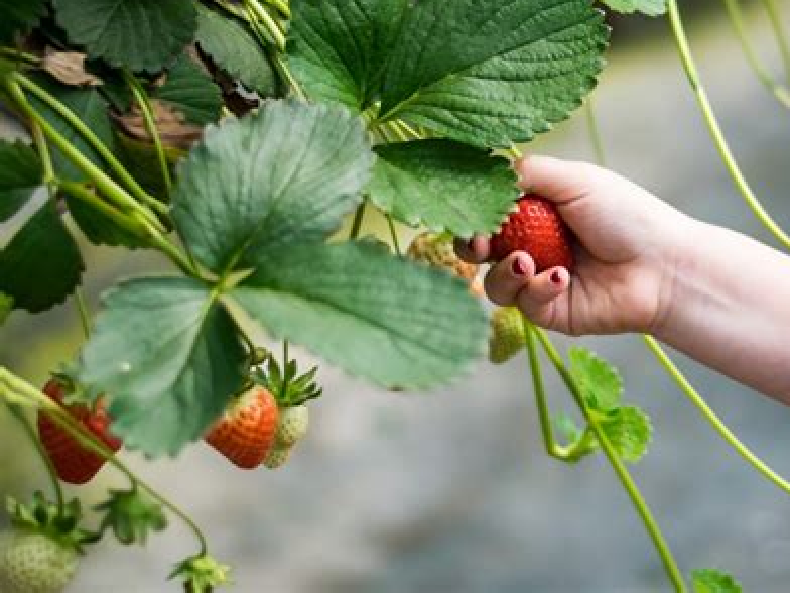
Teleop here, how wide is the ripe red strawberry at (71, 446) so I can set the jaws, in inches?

1.0 in, roughly.

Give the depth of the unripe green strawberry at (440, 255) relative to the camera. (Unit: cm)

Estimated at 95.4 cm.

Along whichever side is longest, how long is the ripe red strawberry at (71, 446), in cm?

My estimate is 3.9 cm.

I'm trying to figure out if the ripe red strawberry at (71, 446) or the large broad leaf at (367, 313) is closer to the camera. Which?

the large broad leaf

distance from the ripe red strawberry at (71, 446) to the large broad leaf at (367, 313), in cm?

~19.0 cm

